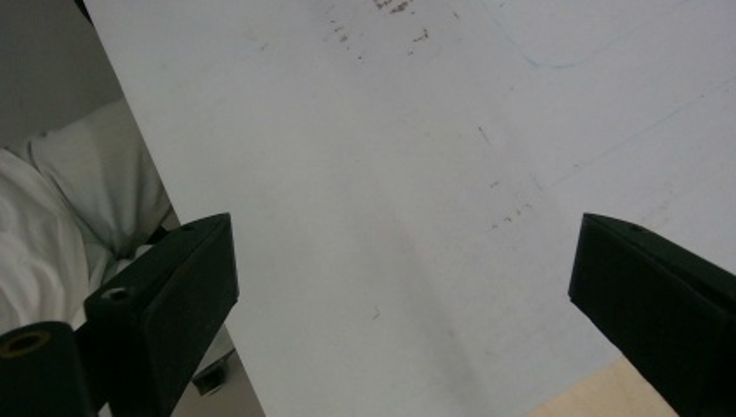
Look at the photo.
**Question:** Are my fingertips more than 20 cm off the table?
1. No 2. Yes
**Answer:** 1

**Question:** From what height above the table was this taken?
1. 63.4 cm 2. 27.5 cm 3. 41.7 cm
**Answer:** 2

